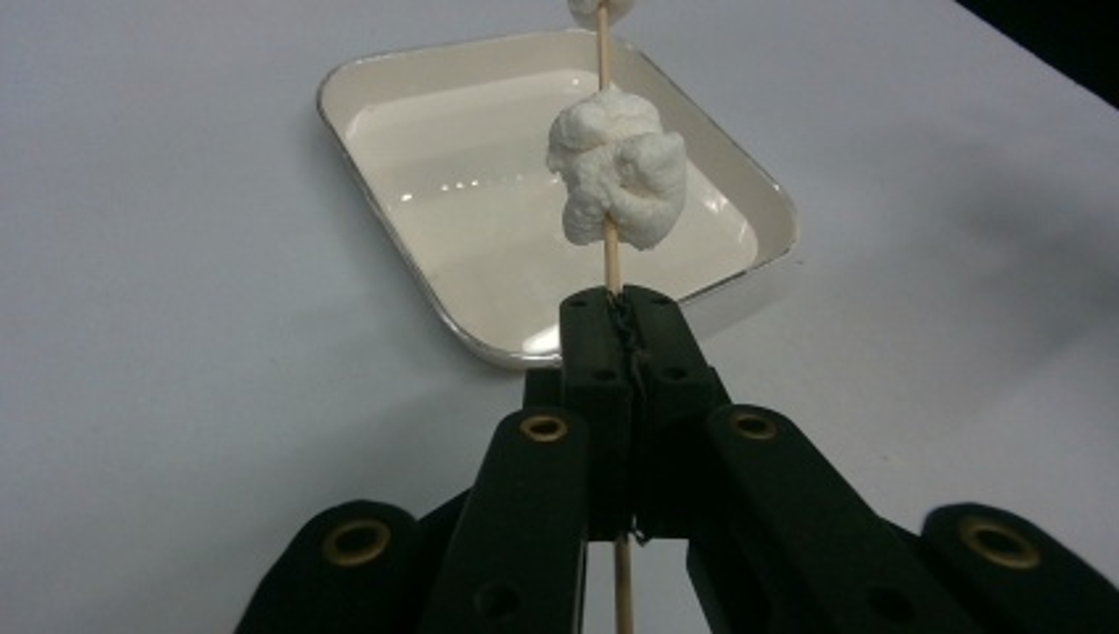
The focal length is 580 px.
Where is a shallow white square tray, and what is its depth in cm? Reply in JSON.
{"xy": [436, 112], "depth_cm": 24.2}
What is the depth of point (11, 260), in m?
0.168
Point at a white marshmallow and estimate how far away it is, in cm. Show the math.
Position in the image: (618, 162)
Opposite edges: (616, 91), (616, 223)
Size in pixels = 223 − 91 = 132 px
Actual size ≈ 2.3 cm
Distance from the camera = focal length × actual size ÷ size in pixels = 580 × 2.3 ÷ 132 = 10.1 cm
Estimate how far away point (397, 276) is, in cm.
19.3
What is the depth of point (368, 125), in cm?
22.9
